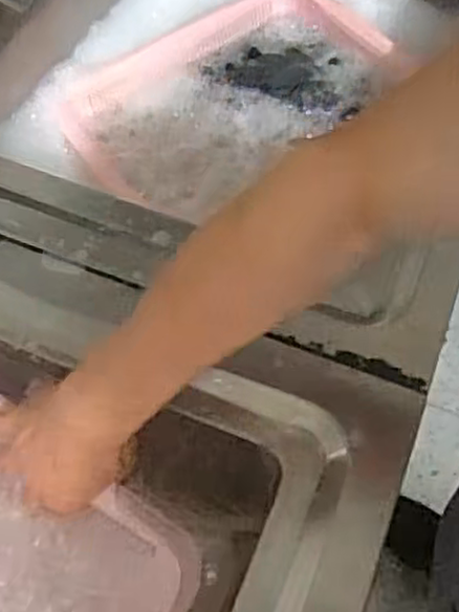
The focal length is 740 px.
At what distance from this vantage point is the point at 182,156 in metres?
0.820

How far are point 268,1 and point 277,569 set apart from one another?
2.299 feet

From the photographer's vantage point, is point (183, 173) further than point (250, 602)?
Yes

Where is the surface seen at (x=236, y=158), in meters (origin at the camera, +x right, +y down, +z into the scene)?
(0.008, -0.167, 0.824)

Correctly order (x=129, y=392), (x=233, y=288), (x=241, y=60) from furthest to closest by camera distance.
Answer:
(x=241, y=60), (x=129, y=392), (x=233, y=288)

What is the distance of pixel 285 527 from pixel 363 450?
0.238ft

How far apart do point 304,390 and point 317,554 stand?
0.108 meters

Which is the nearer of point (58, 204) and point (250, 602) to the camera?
point (250, 602)

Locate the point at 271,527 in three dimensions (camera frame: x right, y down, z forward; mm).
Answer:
(28, 142, 505)

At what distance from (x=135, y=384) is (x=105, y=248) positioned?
164 millimetres

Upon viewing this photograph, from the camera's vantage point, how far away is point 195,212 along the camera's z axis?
788mm

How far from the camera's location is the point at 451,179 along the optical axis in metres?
0.334

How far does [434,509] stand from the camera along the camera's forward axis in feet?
4.819

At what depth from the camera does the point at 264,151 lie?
0.834 m

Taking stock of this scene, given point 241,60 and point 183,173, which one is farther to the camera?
point 241,60

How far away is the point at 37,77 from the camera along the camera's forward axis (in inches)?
31.99

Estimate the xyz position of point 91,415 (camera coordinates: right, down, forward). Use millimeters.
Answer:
(-90, 70, 498)

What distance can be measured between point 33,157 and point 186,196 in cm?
17.1

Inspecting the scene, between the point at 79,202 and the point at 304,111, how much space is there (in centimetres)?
34.3

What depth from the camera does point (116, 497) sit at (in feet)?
1.928

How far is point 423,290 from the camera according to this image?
539 mm

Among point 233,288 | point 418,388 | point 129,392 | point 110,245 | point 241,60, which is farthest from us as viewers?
point 241,60

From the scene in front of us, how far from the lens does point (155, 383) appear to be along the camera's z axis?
1.551 ft
